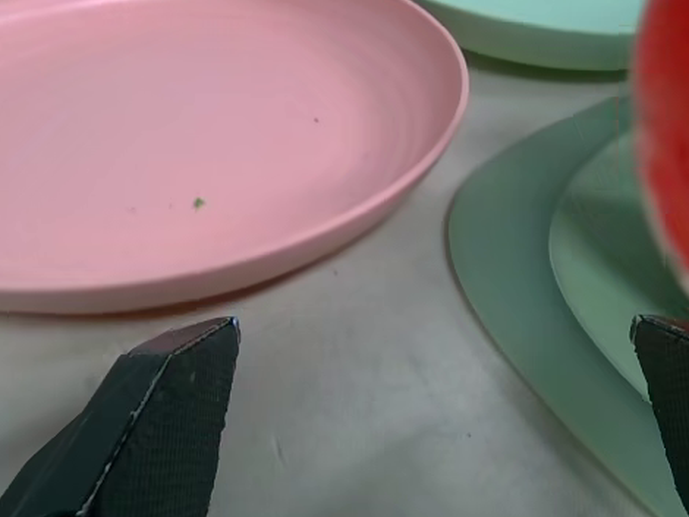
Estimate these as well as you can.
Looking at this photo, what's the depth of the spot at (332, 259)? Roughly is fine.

Approx. 16 cm.

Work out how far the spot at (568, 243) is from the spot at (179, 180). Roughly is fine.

Approx. 12 cm.

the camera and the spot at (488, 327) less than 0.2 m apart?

Yep.

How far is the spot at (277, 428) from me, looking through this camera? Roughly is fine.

Approx. 12 cm.

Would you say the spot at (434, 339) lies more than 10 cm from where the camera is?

Yep.

